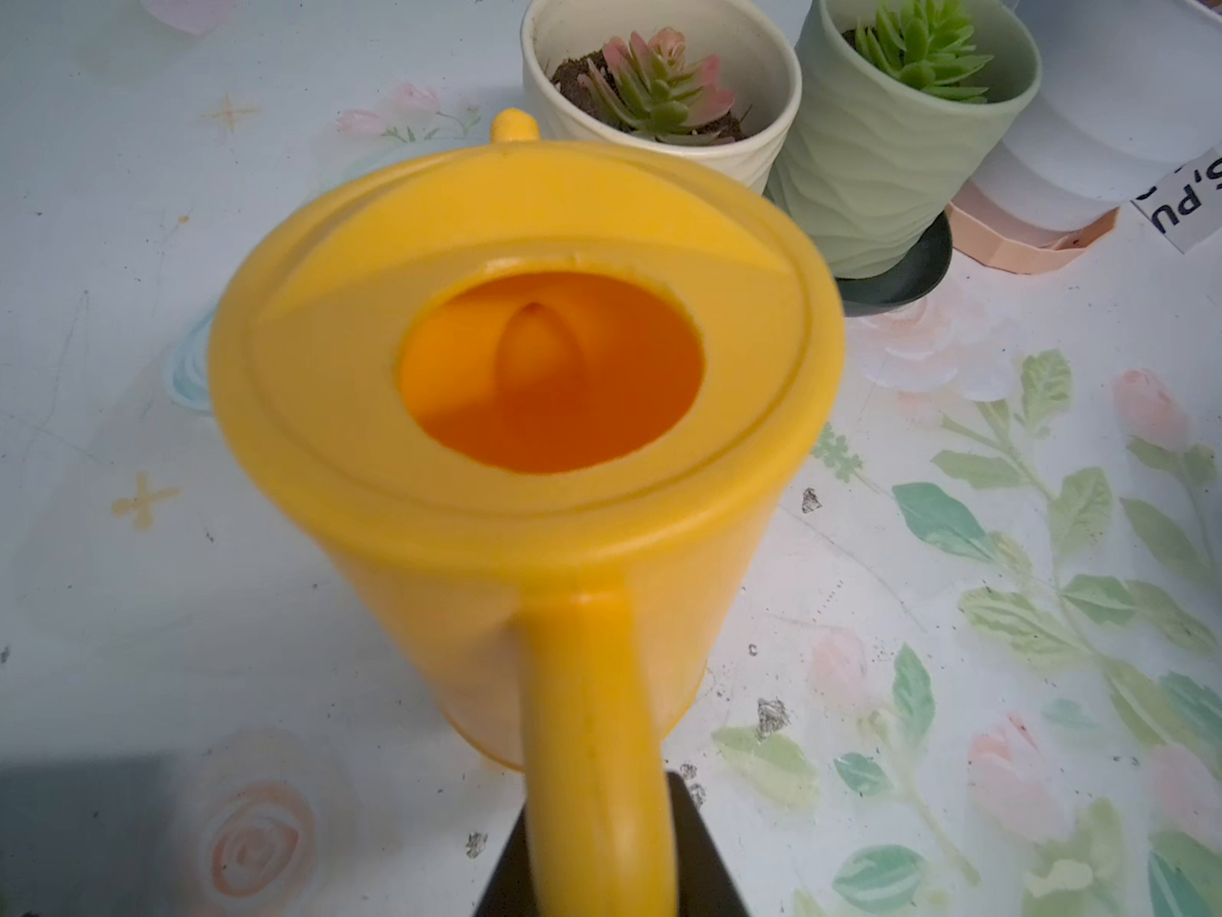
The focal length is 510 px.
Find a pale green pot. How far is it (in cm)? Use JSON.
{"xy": [886, 147], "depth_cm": 21.5}
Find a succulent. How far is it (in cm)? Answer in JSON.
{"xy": [667, 100], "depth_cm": 19.1}
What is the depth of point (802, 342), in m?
0.071
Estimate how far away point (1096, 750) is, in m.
0.219
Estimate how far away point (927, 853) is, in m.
0.196
